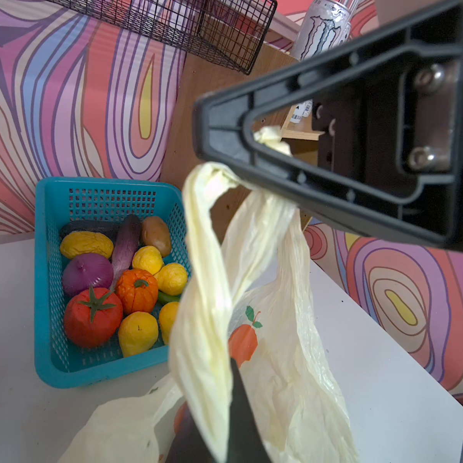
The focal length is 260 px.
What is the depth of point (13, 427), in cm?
29.3
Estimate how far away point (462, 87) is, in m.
0.07
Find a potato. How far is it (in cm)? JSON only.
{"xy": [154, 230], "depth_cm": 52.9}
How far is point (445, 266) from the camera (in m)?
0.58
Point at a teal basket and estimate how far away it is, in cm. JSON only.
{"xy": [77, 198], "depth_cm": 49.9}
